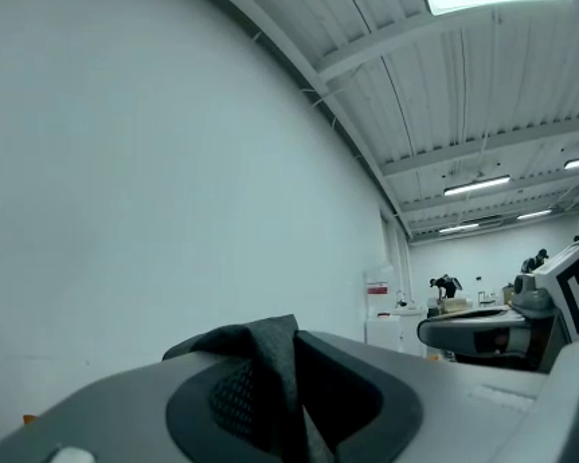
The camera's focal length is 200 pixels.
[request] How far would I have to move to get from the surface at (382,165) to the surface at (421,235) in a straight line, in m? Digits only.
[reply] 4.03
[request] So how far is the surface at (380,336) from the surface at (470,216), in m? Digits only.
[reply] 4.96
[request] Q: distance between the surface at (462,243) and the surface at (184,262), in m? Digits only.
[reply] 6.88
